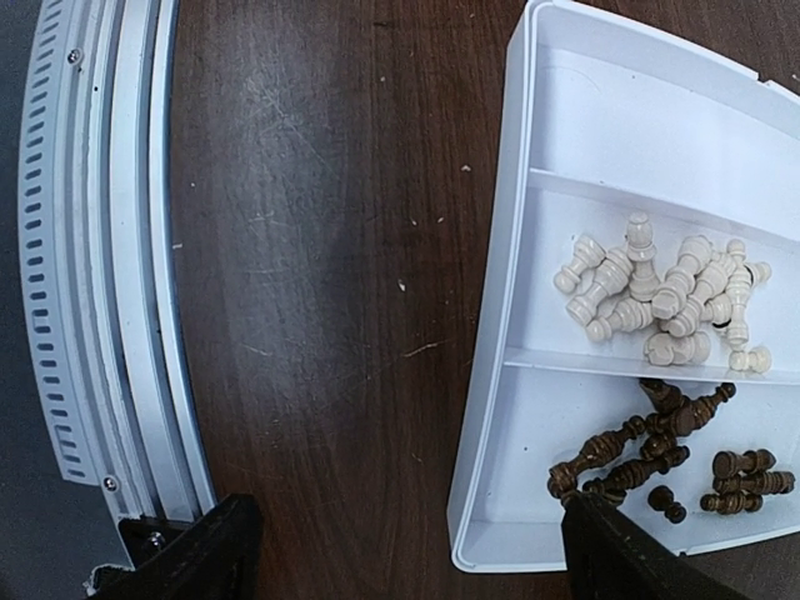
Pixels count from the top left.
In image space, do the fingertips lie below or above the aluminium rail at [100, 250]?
The fingertips appear below the aluminium rail at [100, 250] in the shot.
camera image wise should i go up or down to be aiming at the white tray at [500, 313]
Up from the camera's view.
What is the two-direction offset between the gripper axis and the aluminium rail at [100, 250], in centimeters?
You'd move 17.7 cm to the left and 3.2 cm up.
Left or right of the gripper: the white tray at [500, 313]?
Should be right.
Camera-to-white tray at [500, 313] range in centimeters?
16.6 cm or so.
